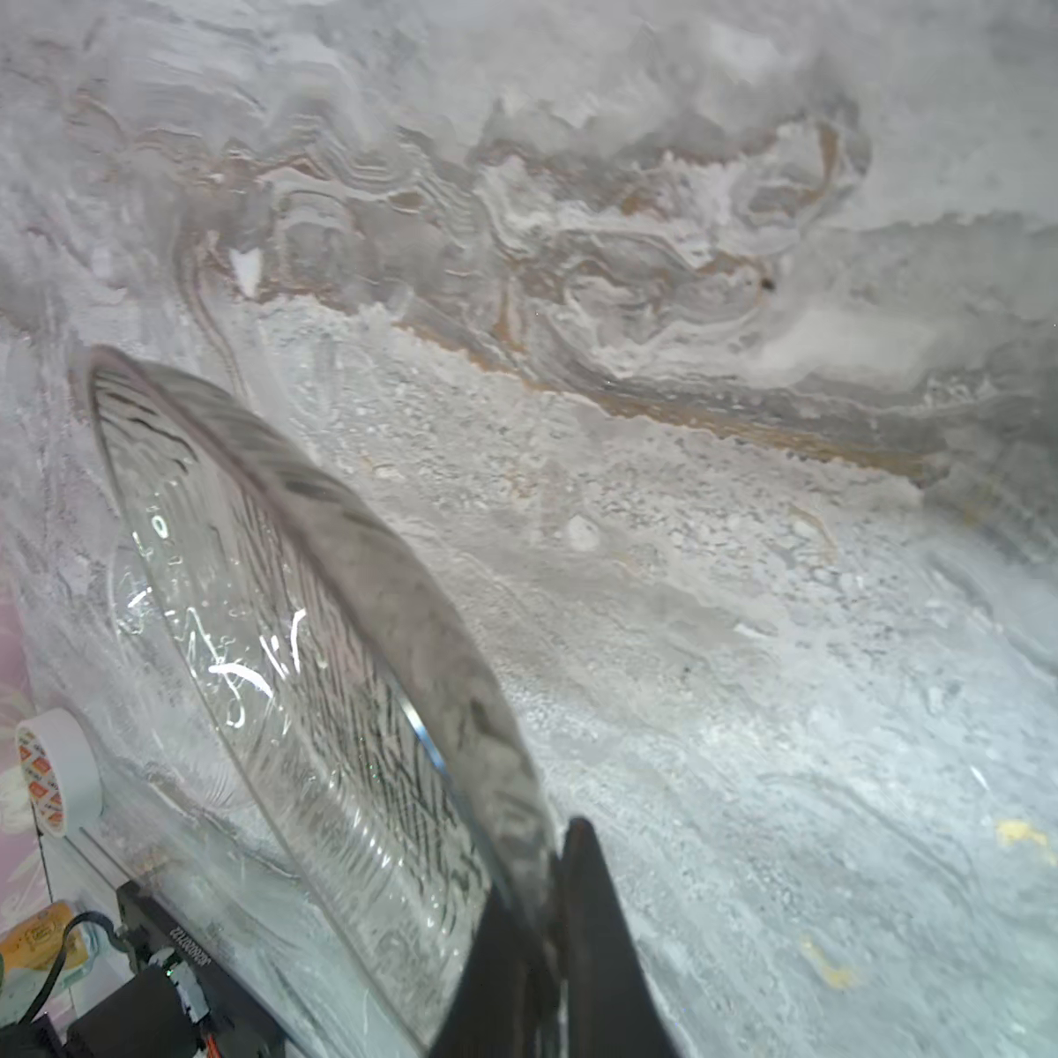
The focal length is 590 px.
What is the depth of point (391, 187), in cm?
19.3
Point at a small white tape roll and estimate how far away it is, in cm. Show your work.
Pixel: (56, 758)
Edge pixels: (43, 713), (77, 828)
Size in pixels = √((77 − 43)² + (828 − 713)²) = 120 px
True size ≈ 8.6 cm
Depth = focal length × true size / size in pixels = 590 × 8.6 / 120 = 42.3 cm
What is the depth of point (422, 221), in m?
0.189
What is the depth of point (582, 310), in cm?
16.4
